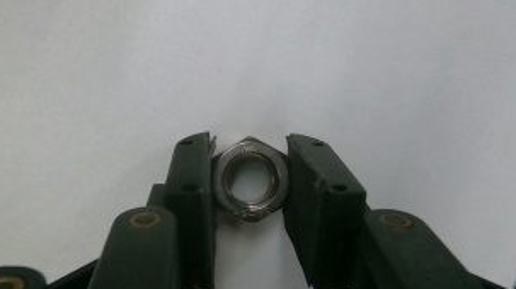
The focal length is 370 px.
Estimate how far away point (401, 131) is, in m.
0.114
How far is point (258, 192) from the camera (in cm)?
10.0
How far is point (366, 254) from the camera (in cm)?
7.8
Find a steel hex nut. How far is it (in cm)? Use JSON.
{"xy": [249, 150], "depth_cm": 9.5}
